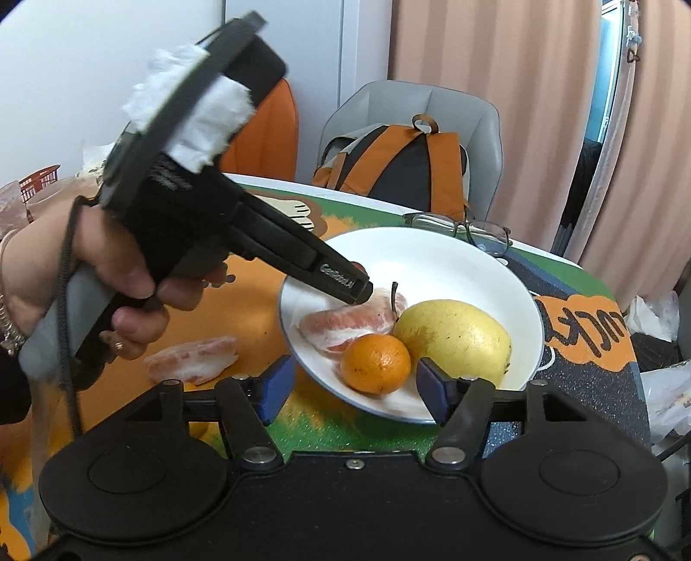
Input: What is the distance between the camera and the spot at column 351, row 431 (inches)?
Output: Depth: 7.6 inches.
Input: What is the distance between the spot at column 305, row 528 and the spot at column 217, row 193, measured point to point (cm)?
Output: roughly 10.7 centimetres
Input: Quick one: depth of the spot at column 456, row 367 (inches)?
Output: 6.9 inches, roughly.
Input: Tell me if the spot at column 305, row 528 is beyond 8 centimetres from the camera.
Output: no
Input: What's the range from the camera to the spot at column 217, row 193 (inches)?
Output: Roughly 4.2 inches.
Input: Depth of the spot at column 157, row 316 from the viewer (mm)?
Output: Estimated at 139 millimetres.
